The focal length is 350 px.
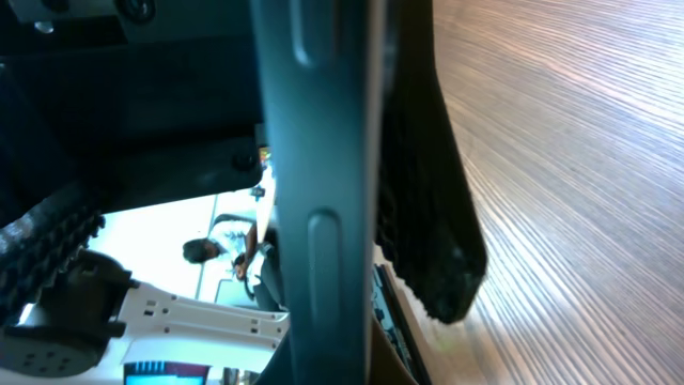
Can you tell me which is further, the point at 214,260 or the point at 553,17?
the point at 214,260

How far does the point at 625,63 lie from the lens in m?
0.27

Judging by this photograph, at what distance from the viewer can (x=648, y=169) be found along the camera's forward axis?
0.811 feet

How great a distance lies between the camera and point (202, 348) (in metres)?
0.34

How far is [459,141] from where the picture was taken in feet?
1.46

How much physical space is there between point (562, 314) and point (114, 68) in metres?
0.34

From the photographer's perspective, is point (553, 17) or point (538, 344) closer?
point (538, 344)

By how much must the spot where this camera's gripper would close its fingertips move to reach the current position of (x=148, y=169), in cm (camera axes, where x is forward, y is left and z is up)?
(0.6, 5.6, 4.1)

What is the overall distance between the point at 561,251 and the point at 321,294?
0.31 m

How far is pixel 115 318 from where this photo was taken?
0.31m

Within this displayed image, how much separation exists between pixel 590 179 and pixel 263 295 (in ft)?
7.91

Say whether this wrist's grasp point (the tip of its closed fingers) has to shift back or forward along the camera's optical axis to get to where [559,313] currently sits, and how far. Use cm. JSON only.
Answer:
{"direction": "forward", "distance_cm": 19.4}

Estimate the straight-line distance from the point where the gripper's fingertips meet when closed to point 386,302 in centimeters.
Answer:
43.6

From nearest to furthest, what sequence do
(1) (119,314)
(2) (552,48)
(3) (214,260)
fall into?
(1) (119,314) < (2) (552,48) < (3) (214,260)

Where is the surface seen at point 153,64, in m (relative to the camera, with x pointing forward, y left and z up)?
(0.086, 0.046, 0.032)

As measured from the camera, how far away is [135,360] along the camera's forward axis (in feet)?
1.07

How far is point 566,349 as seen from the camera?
0.28m

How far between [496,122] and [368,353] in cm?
38.7

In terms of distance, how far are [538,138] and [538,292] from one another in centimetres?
14.6

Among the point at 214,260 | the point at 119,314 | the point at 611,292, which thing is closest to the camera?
the point at 611,292

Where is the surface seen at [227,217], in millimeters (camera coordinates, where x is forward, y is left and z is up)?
(2689, 866, -201)

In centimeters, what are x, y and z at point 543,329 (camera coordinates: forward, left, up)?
(29.9, -17.8, -12.0)

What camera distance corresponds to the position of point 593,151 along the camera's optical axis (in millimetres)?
285

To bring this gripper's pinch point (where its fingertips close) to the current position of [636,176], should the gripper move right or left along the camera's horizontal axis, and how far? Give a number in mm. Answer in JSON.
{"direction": "right", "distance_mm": 220}

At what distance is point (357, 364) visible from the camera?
63mm

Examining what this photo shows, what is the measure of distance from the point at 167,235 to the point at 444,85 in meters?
2.80
